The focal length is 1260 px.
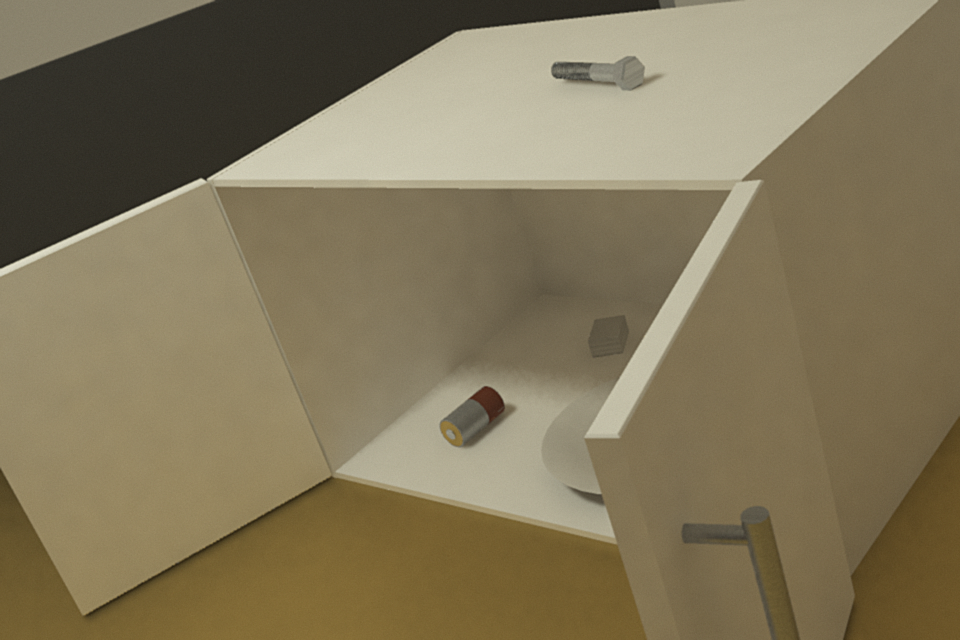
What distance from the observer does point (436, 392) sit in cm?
108.0

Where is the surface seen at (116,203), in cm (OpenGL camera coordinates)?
(-42.3, 13.6, -146.8)

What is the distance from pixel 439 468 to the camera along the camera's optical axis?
96.9 cm

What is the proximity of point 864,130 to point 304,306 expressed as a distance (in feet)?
1.485

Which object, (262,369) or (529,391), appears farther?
(529,391)

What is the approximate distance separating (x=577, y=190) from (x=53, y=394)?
0.466m

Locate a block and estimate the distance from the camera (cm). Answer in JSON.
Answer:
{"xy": [608, 336], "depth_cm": 103.9}

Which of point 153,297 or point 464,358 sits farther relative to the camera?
point 464,358

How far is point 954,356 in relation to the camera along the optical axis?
2.712ft

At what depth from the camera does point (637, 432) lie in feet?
1.506

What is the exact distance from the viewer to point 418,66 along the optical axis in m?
1.018

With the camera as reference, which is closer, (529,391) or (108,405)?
(108,405)

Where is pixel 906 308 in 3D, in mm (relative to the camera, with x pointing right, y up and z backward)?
(259, 7, -766)

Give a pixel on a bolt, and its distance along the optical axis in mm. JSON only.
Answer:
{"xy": [616, 73], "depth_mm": 790}

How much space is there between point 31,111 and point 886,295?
1016mm

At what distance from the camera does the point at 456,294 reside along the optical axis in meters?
1.101

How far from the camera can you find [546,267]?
3.830 feet

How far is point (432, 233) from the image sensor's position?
1074 mm

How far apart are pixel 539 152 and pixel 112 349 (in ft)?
1.178
